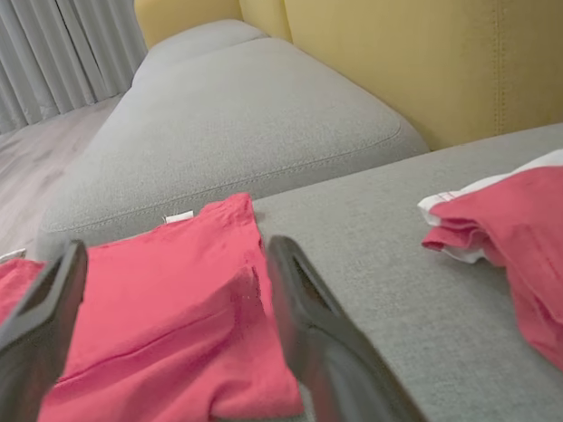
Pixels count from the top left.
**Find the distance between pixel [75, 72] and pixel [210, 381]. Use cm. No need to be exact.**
about 366 centimetres

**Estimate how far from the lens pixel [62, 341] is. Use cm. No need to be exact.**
about 8 centimetres

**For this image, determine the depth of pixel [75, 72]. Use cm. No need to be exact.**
about 329 centimetres

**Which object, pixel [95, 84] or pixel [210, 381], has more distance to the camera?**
pixel [95, 84]

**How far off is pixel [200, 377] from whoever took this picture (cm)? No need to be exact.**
about 21 centimetres

